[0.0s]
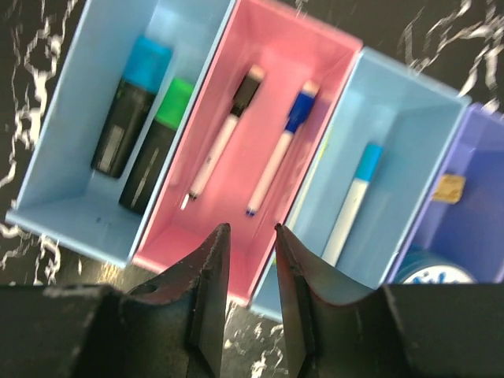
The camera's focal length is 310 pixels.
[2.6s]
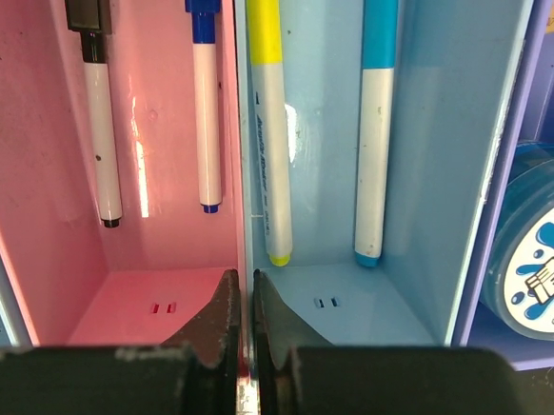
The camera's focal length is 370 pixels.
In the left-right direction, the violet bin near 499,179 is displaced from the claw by 77 mm right.
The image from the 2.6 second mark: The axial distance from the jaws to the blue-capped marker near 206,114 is 61 mm.
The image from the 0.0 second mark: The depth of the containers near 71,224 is 193 mm.
